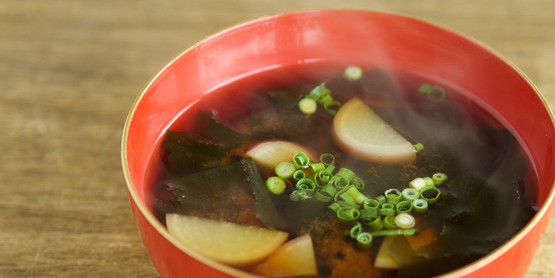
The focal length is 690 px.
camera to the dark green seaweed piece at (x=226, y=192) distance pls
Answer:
188mm.
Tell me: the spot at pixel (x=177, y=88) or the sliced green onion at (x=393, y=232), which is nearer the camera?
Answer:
The sliced green onion at (x=393, y=232).
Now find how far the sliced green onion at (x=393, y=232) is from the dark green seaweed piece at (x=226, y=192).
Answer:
46mm.
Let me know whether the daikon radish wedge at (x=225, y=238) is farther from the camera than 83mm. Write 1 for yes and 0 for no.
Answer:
1
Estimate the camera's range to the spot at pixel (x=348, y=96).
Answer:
226mm.
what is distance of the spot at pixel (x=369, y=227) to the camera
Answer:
179mm.
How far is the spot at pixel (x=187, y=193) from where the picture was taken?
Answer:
188mm.
